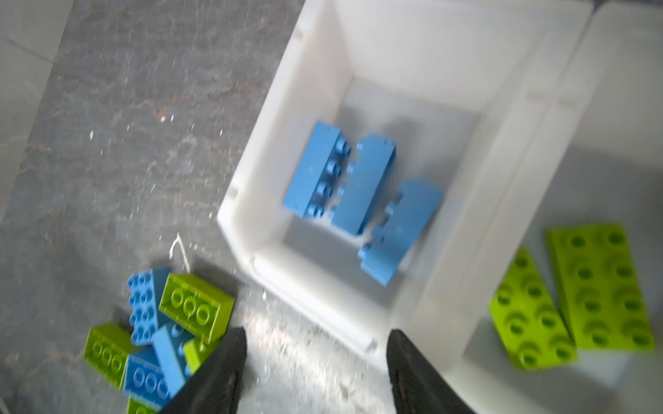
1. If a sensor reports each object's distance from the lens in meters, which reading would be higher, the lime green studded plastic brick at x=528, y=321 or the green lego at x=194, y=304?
the green lego
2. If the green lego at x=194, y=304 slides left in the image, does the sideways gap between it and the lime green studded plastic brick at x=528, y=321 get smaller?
no
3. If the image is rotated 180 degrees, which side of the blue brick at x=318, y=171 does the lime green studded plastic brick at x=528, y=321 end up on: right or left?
left
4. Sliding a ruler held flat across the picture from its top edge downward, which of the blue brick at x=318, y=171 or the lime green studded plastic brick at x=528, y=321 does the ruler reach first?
the blue brick
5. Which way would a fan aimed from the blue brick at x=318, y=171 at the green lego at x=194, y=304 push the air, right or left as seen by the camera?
left
